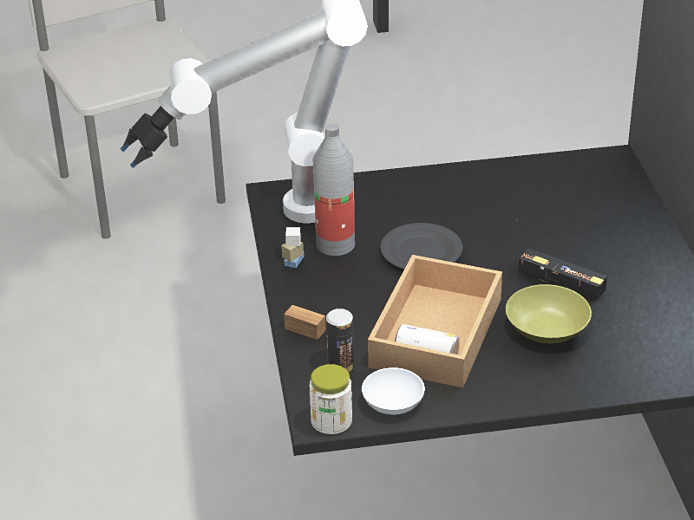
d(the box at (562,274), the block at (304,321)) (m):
0.57
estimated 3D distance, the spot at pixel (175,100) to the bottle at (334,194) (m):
0.40
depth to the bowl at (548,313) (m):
3.16
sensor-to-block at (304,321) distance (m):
3.11
